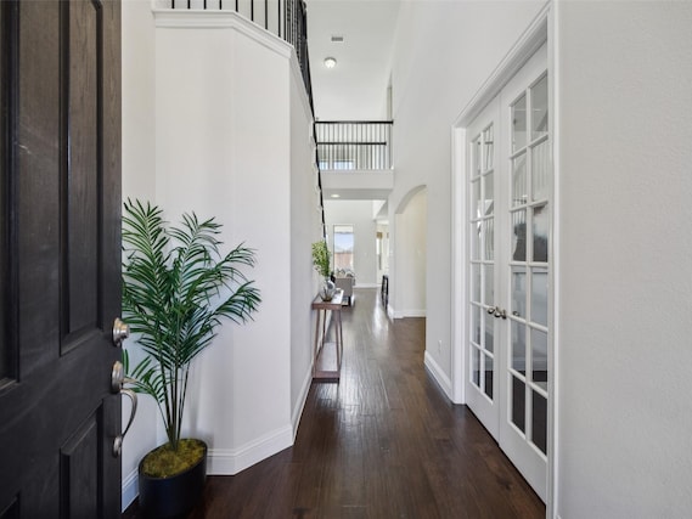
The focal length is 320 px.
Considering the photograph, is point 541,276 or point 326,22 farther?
point 326,22

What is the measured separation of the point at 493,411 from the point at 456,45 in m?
2.94

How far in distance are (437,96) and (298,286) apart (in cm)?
245

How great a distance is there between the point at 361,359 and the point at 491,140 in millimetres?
2850

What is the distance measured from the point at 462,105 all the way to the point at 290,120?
4.71 ft

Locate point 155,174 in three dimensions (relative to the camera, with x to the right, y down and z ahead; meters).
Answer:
(-1.15, -0.51, 1.91)

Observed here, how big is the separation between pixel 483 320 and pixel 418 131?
2743mm

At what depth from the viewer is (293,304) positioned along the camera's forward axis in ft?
7.63

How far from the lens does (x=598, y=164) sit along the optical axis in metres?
1.21

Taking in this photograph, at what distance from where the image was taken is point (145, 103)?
5.98 ft

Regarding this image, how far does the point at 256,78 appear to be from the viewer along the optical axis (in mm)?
2008

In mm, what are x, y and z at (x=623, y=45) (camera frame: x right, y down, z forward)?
(981, -757, 1101)

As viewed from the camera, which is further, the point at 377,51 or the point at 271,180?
the point at 377,51

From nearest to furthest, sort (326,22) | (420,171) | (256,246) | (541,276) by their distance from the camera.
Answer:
(541,276) < (256,246) < (420,171) < (326,22)

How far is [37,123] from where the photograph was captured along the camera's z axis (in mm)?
608

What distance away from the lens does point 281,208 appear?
6.85ft

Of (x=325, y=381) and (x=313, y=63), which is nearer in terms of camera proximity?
(x=325, y=381)

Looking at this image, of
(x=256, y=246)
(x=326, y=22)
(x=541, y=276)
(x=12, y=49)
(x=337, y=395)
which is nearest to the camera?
(x=12, y=49)

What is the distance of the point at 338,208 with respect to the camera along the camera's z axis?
38.3 ft

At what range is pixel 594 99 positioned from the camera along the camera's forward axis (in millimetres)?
1231

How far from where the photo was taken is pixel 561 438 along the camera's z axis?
4.66 feet

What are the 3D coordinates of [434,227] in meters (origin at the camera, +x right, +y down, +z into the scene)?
(0.95, -0.34, 3.34)

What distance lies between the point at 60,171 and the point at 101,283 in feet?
0.98
